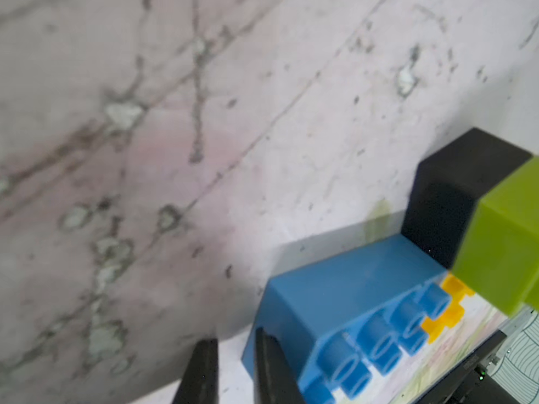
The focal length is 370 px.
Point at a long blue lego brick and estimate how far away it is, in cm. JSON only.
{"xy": [344, 309], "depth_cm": 9.2}
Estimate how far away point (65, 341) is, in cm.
6.7
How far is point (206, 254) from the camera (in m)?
0.078
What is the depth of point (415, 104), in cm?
9.9
